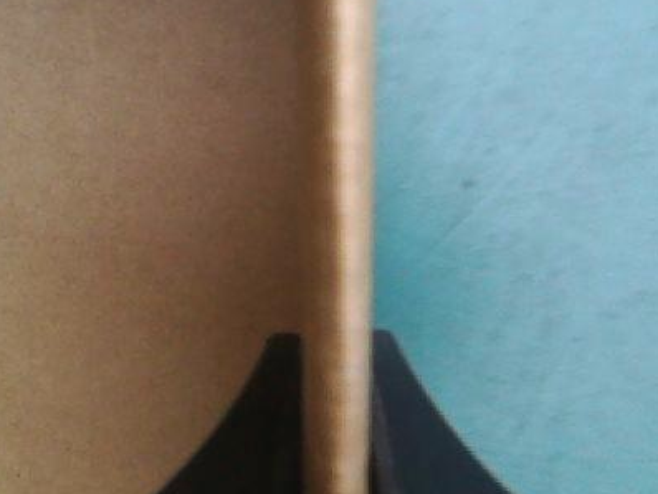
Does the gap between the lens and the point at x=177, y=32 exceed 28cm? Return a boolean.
false
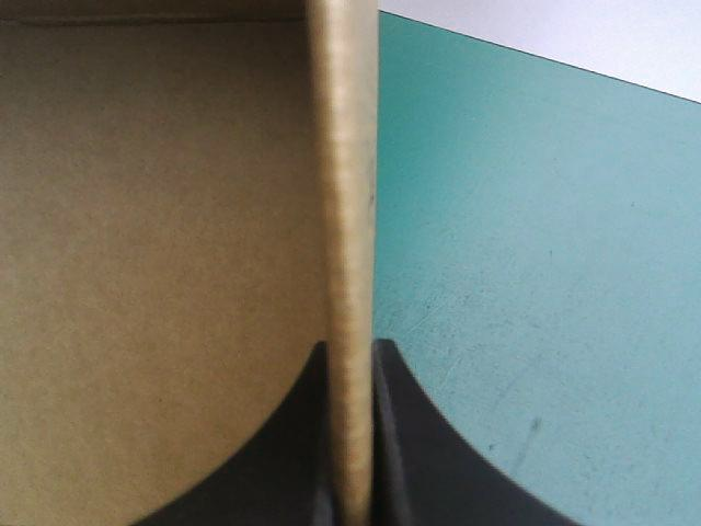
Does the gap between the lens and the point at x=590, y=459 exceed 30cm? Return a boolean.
true
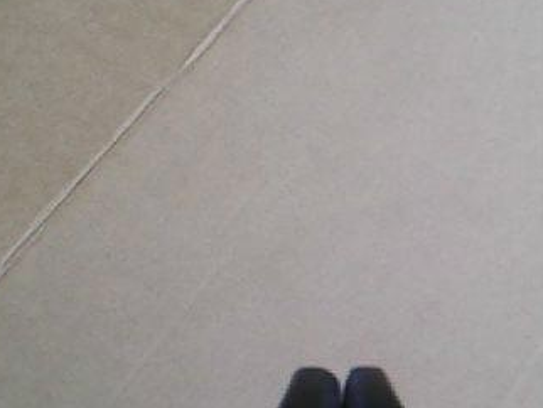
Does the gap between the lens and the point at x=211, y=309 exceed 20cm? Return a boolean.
true
